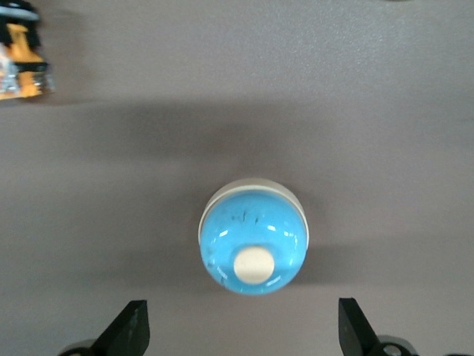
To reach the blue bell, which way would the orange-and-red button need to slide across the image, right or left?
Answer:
right
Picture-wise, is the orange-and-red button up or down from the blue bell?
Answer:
up
